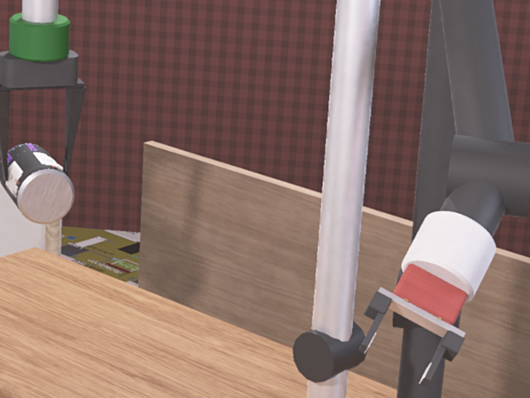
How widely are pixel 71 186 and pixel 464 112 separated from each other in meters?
0.627

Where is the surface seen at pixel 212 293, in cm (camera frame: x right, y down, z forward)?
(-9.1, 16.3, 254.6)

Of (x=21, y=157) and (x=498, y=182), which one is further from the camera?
(x=21, y=157)

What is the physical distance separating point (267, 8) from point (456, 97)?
10.407ft

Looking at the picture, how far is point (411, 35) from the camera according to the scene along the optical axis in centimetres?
457.2

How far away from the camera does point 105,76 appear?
4681 millimetres

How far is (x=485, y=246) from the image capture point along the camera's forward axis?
4.414 ft

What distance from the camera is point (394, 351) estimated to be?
231.0cm

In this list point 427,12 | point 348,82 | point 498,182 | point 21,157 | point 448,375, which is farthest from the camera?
point 427,12

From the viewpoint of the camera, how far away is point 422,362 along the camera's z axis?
5.763 feet

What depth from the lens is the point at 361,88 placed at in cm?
153.1

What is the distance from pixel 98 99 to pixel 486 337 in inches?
106.54

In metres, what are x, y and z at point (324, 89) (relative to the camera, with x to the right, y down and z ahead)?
(0.186, -0.345, 4.643)

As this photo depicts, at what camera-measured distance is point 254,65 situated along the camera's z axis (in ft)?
15.208

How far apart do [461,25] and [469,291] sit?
0.297 m

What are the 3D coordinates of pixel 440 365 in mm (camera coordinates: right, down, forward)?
(210, 198, 1767)

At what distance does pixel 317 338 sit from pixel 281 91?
10.118 feet

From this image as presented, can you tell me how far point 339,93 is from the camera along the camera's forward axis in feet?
5.040

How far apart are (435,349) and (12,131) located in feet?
10.487

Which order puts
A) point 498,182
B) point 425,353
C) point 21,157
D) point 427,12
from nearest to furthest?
point 498,182, point 425,353, point 21,157, point 427,12

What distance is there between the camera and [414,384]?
5.799 feet

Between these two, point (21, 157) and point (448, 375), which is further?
point (448, 375)
